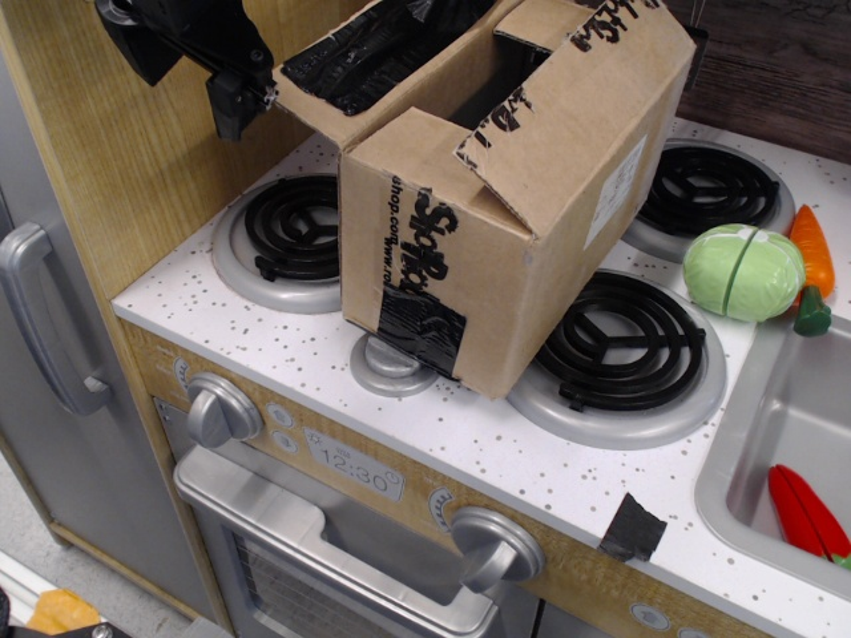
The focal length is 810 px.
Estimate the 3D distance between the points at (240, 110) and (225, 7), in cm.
4.4
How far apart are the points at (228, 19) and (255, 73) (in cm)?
2.9
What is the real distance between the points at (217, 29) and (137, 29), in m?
0.057
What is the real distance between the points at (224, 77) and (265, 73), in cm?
2.3
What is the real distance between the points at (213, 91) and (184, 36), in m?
0.026
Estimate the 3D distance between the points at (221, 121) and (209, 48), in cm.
4.7
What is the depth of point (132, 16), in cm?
37.0
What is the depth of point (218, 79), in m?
0.355
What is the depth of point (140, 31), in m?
0.381
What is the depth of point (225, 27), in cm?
34.7
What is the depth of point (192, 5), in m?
0.336
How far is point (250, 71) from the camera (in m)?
0.342
